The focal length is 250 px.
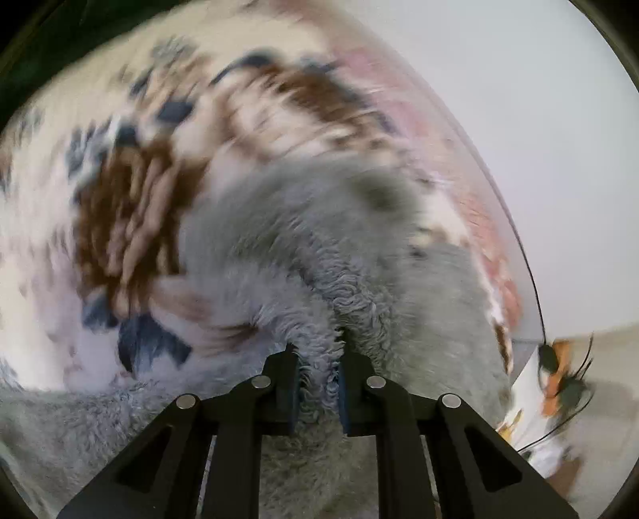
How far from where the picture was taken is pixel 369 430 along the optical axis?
0.06m

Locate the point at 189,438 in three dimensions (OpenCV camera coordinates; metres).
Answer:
(-0.034, 0.044, 0.049)

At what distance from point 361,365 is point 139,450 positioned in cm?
7.8

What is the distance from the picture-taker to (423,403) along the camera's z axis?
65 millimetres

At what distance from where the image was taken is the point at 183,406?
59 mm

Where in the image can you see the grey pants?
(320,256)

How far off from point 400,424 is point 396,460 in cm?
1.2

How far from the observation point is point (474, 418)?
0.174 ft

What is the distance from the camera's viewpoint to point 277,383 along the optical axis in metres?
0.07

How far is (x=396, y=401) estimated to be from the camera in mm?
62

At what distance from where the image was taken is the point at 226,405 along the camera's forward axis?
0.06m

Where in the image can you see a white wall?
(499, 100)

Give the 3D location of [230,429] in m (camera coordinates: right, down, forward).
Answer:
(-0.022, 0.040, 0.052)

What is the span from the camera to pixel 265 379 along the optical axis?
74 mm
